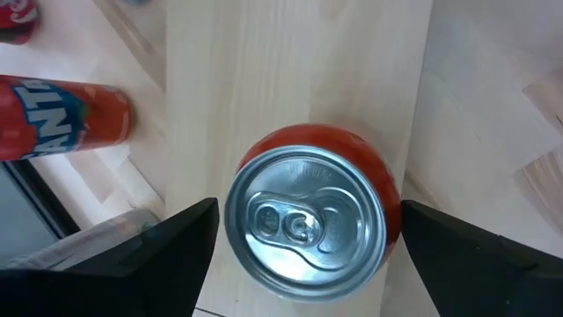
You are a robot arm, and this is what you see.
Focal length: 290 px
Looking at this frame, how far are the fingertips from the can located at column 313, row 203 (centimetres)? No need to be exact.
2 centimeters
